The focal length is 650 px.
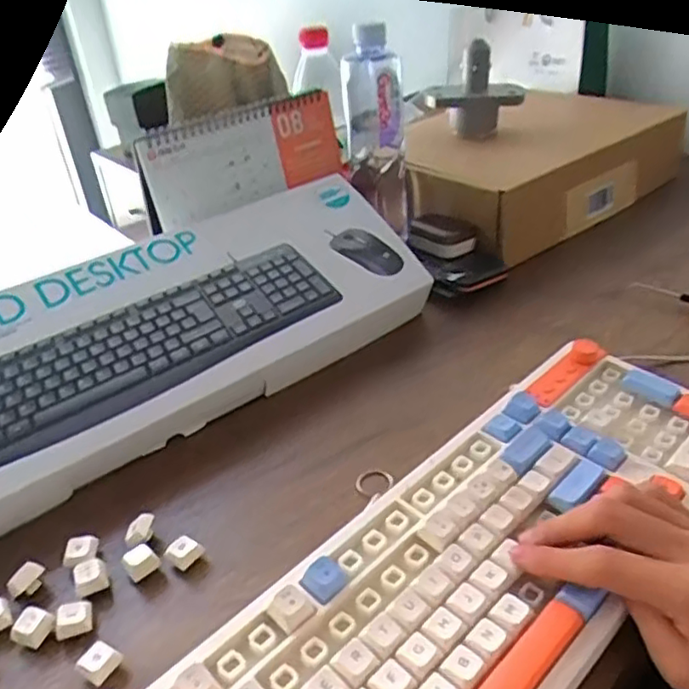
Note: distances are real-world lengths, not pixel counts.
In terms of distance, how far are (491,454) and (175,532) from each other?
21.1cm

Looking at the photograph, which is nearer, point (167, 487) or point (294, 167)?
point (167, 487)

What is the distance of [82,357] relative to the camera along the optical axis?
47.0 cm

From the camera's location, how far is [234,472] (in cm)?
45.8

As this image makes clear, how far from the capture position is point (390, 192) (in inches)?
29.54

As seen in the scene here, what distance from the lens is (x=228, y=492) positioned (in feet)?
1.449

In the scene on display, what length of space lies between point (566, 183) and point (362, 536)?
0.490 meters

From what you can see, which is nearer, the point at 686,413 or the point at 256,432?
the point at 686,413

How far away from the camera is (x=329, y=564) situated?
1.125 feet

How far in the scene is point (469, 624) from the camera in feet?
1.052

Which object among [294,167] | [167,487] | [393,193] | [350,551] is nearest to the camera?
[350,551]

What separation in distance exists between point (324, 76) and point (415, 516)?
0.516 metres

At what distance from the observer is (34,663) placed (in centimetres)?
35.1

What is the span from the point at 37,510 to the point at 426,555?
26.3 centimetres

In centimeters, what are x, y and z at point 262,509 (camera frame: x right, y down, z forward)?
(-5.4, 10.9, 43.1)

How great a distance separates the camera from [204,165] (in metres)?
0.615

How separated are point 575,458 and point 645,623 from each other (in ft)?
0.383

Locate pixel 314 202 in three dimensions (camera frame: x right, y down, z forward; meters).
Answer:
(-0.029, -0.135, 0.621)

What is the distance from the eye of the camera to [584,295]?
62.8cm

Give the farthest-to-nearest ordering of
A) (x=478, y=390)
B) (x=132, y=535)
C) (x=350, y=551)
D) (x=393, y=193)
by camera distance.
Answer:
(x=393, y=193), (x=478, y=390), (x=132, y=535), (x=350, y=551)

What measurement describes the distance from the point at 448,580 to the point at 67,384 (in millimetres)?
290

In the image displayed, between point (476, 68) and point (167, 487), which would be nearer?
point (167, 487)

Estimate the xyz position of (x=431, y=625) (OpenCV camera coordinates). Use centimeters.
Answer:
(4.3, 13.8, 32.0)
